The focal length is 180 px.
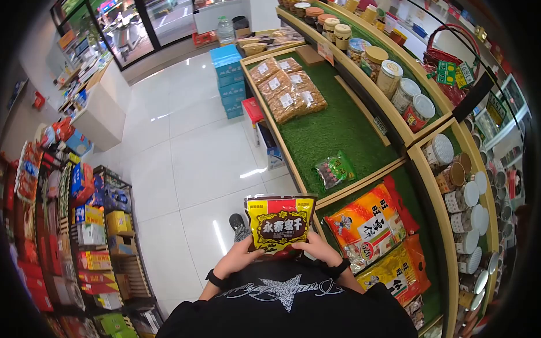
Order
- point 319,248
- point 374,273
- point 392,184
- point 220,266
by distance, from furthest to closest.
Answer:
point 392,184 > point 374,273 > point 319,248 > point 220,266

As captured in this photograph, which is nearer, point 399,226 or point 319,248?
point 319,248

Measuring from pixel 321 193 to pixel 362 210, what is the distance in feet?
0.715

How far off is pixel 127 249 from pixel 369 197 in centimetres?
186.0

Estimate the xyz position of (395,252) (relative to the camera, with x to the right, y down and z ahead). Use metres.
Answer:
(0.630, 0.424, 0.652)

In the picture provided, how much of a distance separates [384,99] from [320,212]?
56.5 cm

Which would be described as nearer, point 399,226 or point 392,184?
point 399,226

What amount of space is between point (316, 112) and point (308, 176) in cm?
40.0

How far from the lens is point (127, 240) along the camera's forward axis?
1107mm

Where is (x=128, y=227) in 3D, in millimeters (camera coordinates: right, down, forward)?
(-1310, 559, 1195)

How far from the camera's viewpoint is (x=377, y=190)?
75.0 cm

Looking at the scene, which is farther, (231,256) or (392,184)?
(392,184)

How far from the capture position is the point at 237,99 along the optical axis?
153.7cm

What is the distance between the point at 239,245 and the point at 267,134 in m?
1.019

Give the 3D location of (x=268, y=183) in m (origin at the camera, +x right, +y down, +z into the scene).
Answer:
(-0.017, 0.123, 1.548)

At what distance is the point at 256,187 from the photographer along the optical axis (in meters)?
1.576

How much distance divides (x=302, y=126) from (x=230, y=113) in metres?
0.982

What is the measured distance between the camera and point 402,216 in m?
0.703

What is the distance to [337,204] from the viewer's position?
0.814m

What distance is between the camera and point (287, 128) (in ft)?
3.205

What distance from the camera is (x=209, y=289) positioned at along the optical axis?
1.060 ft

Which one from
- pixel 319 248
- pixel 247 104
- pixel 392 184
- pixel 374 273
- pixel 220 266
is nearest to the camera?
pixel 220 266

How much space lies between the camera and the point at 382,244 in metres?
0.659
